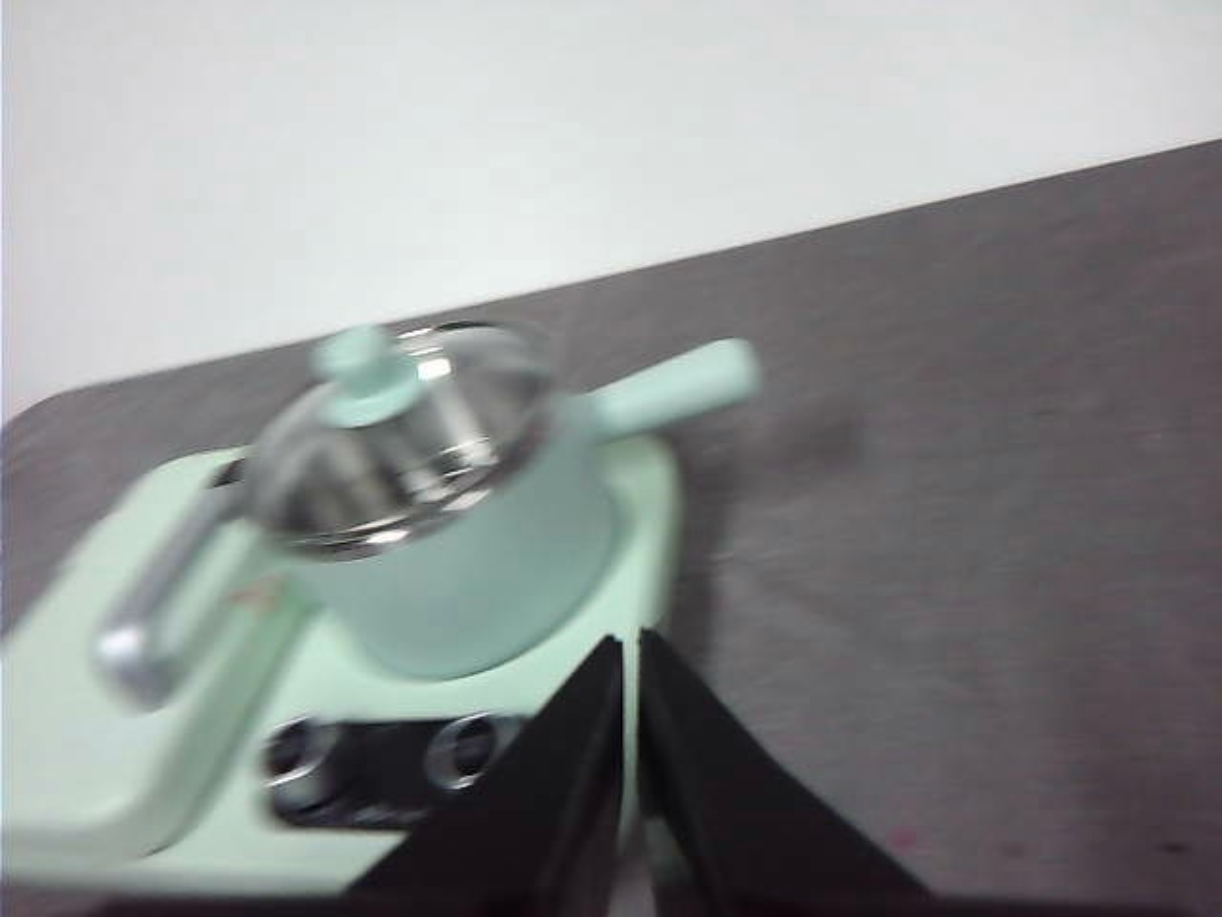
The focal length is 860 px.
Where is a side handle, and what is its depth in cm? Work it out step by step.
Location: (711, 377)
Edges: (599, 418), (757, 360)
Span in pixels = sqrt((757 - 599)**2 + (418 - 360)**2) = 168 px
Real span ~ 7.7 cm
Depth = focal length * real span / span in pixels = 860 * 7.7 / 168 = 39.4 cm
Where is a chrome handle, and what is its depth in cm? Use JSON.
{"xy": [128, 654], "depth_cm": 36.5}
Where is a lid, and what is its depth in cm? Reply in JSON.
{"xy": [417, 421], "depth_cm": 37.5}
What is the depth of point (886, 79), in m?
0.65
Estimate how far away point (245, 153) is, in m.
0.78
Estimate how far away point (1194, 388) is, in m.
0.45
